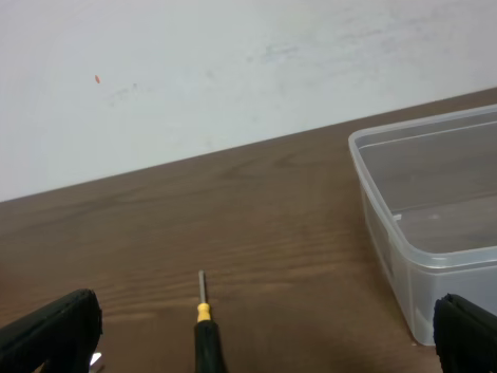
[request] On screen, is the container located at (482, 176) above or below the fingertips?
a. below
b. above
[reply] b.
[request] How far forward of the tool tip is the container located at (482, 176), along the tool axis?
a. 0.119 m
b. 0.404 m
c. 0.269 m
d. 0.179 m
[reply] c.
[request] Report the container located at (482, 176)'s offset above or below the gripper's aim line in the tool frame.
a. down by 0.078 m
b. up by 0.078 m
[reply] a.
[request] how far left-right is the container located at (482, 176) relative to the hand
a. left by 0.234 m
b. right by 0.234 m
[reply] b.
